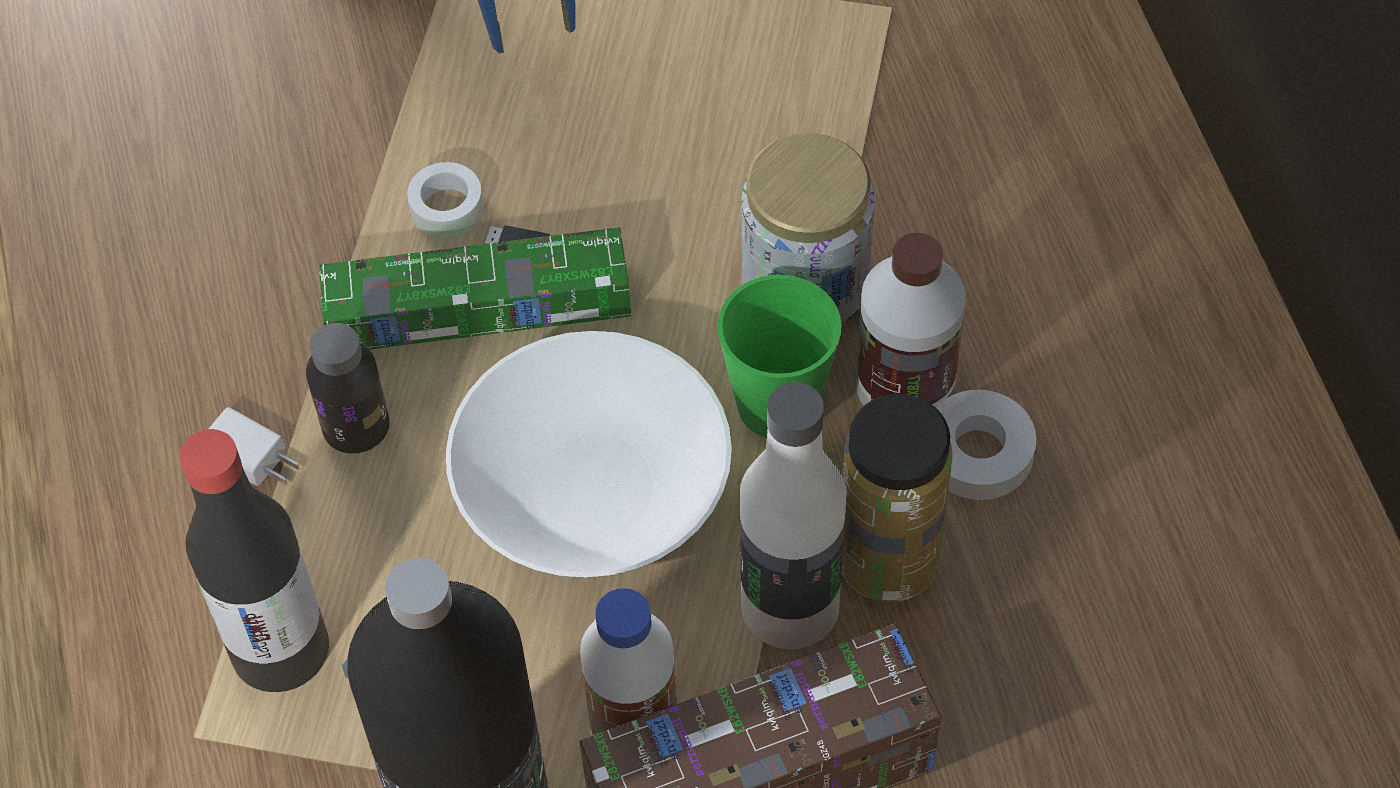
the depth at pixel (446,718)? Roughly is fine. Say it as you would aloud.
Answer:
one hundred twenty-one centimetres
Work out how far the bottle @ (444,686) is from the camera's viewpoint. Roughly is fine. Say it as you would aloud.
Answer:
one hundred twenty centimetres
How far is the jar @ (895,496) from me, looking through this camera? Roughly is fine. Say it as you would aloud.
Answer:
one hundred forty centimetres
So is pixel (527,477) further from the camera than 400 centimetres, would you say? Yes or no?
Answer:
no
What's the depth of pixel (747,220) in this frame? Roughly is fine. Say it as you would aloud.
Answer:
one hundred fifty-four centimetres
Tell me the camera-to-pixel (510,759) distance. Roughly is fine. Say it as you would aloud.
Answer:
one hundred twenty-seven centimetres
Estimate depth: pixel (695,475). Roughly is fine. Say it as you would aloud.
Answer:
one hundred fifty-four centimetres
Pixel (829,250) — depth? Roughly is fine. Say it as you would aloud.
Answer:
one hundred fifty-three centimetres
